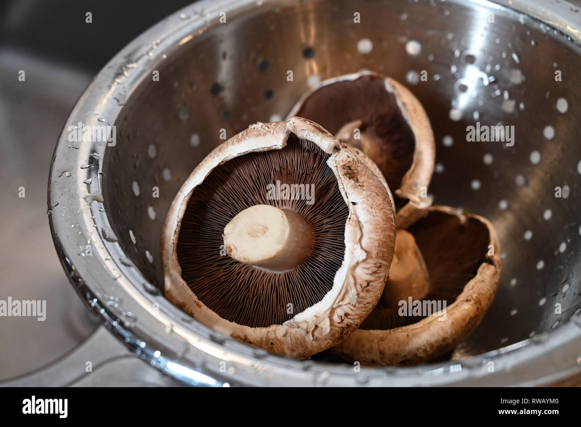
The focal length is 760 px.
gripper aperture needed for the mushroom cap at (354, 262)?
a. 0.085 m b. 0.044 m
a
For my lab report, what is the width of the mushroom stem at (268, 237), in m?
0.023 m
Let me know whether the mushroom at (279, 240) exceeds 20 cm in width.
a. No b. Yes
a
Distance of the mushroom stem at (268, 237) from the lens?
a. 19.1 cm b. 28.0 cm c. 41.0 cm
b
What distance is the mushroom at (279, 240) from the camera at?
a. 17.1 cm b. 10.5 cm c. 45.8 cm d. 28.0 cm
d
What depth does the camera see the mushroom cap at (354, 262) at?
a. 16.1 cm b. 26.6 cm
b
